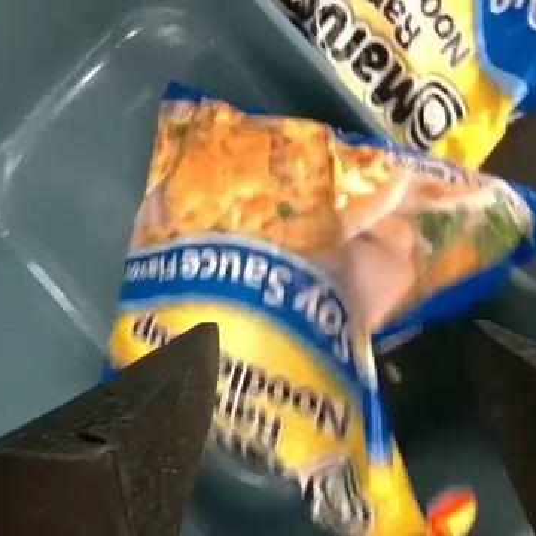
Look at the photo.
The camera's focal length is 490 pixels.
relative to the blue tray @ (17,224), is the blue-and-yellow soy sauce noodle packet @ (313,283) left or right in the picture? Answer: right
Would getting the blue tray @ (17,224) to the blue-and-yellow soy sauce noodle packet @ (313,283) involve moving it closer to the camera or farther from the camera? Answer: closer
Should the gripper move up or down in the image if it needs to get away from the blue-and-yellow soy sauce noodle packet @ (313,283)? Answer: down
